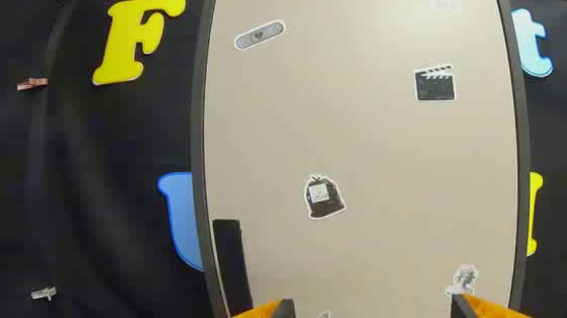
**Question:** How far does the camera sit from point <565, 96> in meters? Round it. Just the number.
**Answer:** 0.74

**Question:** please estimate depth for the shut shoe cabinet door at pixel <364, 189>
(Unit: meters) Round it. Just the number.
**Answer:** 0.33

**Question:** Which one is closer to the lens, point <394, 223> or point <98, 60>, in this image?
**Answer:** point <394, 223>

